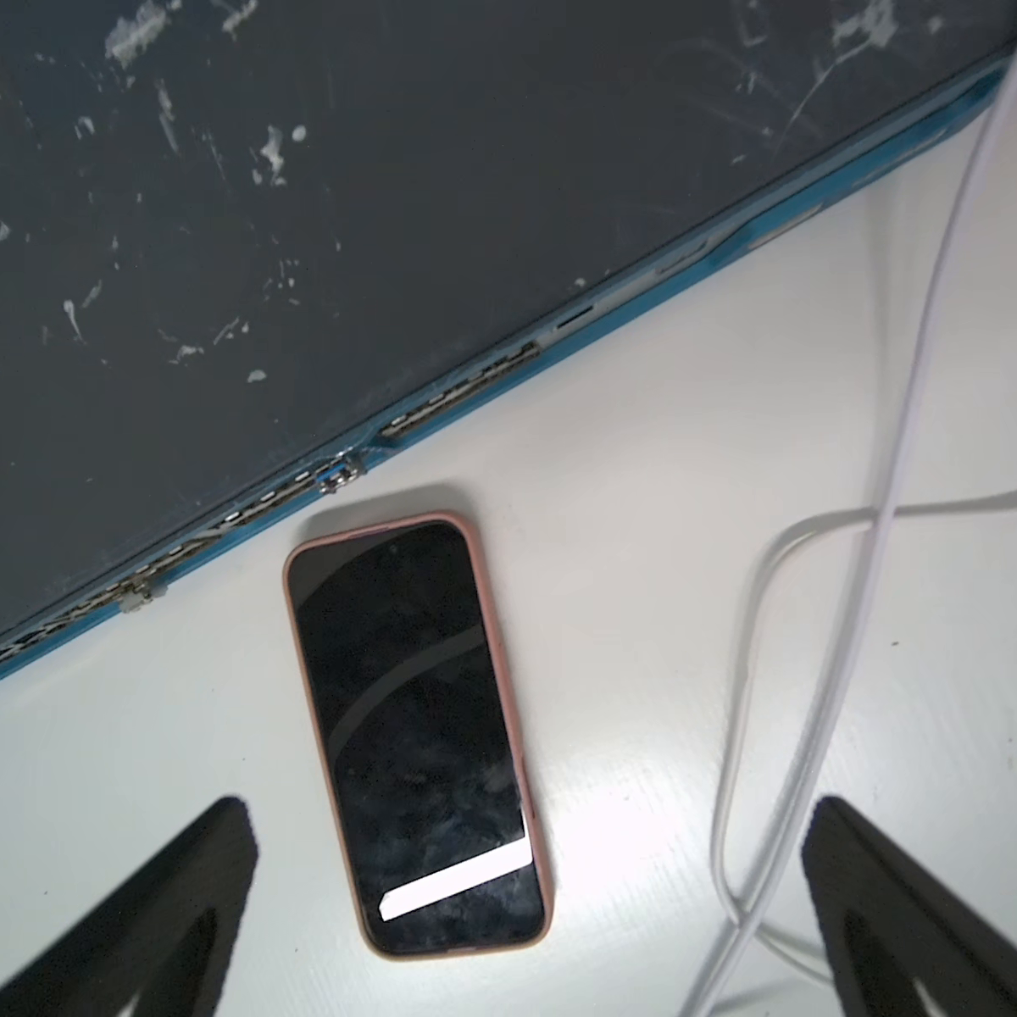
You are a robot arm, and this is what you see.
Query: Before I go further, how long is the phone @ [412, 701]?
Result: ~15.0 cm.
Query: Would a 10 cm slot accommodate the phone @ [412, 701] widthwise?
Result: Yes.
